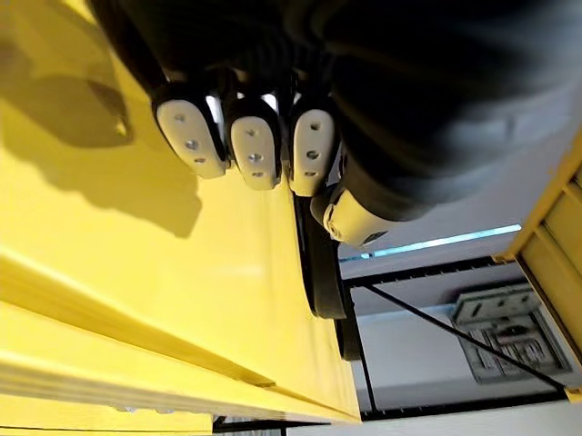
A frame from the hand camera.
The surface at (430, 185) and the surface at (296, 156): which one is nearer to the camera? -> surface at (430, 185)
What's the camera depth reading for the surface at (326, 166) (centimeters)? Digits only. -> 9.4
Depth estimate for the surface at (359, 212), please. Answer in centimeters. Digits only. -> 8.4
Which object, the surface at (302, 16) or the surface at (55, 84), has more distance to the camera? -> surface at (55, 84)
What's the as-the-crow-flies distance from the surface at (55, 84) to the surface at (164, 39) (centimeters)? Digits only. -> 4.5
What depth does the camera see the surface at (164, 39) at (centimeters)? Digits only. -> 6.4
